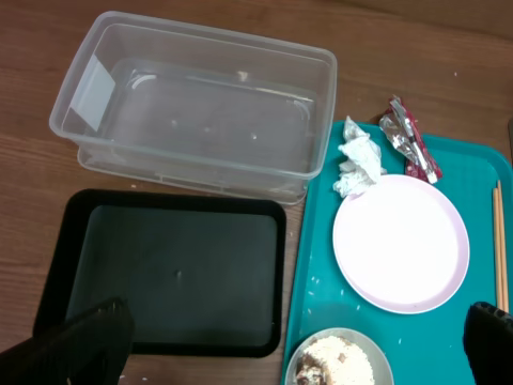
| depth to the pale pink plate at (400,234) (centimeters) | 48.1 |
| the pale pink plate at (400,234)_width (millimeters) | 183 |
